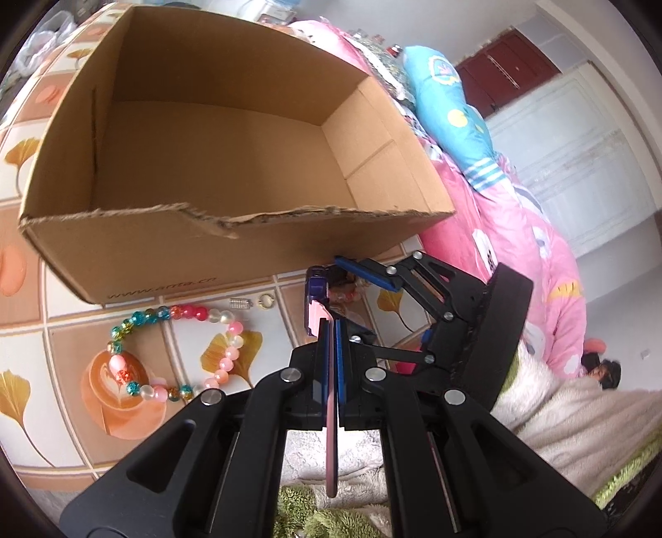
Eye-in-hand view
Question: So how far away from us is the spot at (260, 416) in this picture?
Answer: 2.3 inches.

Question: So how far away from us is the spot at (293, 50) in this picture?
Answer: 7.9 inches.

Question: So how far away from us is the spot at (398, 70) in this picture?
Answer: 21.0 inches.

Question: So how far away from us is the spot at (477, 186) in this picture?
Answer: 24.0 inches.

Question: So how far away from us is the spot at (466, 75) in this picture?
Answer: 77.8 inches.

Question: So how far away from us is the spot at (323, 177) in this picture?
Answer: 11.8 inches.

